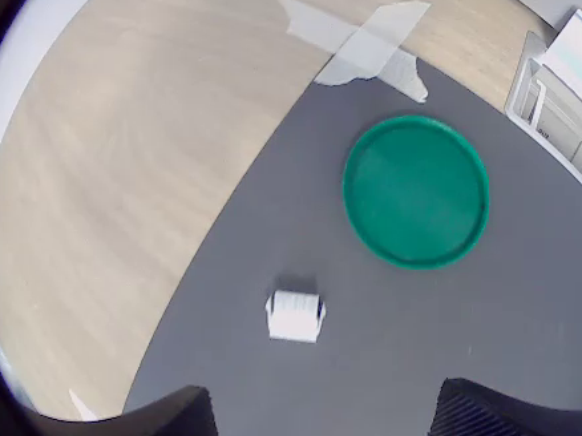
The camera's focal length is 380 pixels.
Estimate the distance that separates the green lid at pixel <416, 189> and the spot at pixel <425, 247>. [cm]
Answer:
3.3
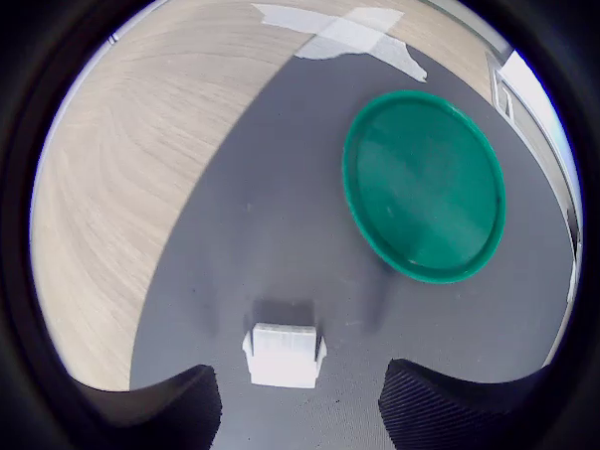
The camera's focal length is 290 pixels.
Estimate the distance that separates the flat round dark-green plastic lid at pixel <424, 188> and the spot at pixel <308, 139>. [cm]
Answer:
5.1
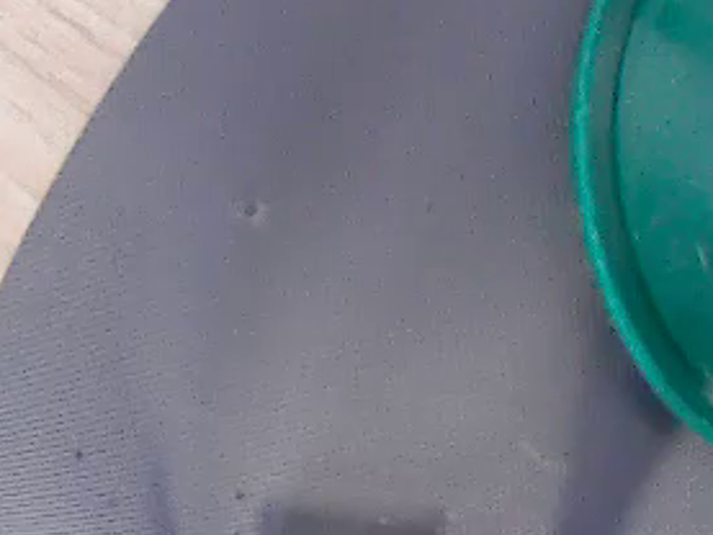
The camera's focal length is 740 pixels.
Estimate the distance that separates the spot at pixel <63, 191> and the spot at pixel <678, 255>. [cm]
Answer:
7.6
